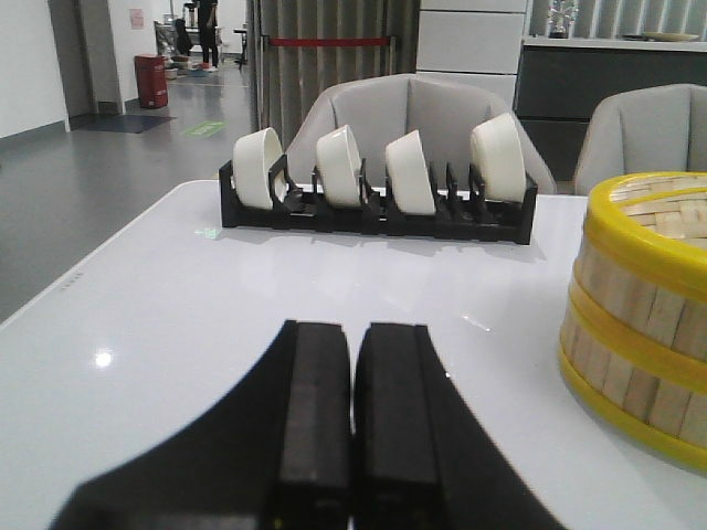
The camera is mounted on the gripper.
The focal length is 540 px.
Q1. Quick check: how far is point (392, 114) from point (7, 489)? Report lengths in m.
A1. 0.868 m.

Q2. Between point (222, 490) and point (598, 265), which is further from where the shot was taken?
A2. Point (598, 265).

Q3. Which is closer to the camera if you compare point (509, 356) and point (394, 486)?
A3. Point (394, 486).

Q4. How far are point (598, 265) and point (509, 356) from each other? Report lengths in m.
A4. 0.121 m.

